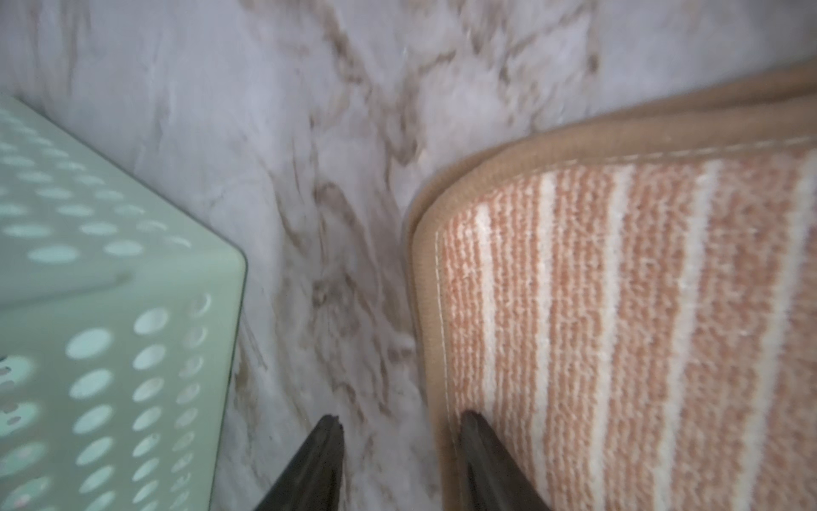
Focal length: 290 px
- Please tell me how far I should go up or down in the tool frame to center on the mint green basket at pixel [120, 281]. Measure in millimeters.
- Up 47 mm
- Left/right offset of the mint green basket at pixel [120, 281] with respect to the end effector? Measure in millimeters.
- Left 80 mm
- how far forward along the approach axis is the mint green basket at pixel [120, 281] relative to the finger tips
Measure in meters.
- 0.007 m
